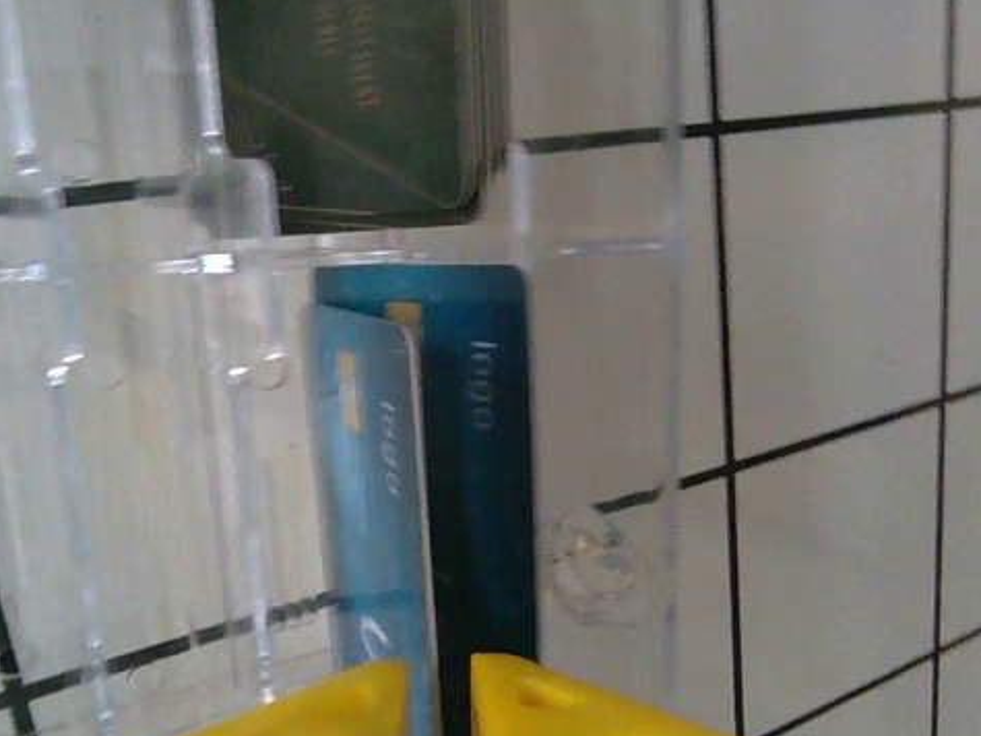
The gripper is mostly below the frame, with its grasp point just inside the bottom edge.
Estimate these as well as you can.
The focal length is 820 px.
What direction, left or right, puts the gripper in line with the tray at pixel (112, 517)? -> left
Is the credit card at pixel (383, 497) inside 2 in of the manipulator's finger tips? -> yes
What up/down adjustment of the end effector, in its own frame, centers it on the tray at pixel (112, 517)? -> down by 28 mm
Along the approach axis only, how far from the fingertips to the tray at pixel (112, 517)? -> 76 mm
